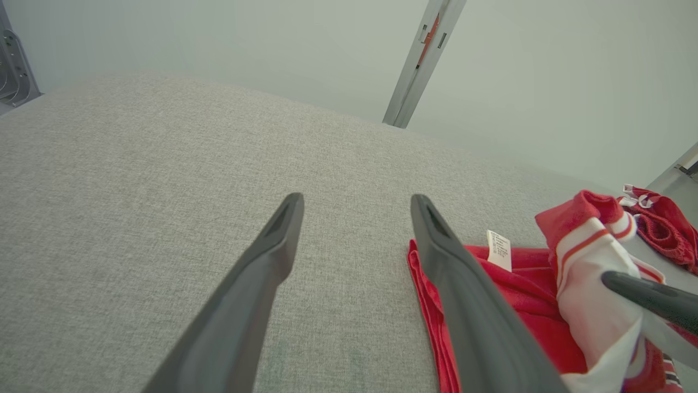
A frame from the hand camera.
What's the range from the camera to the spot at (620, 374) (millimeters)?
125 millimetres
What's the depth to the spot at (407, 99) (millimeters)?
727 millimetres
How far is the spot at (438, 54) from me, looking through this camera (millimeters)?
654 millimetres
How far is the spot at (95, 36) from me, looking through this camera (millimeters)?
615 millimetres
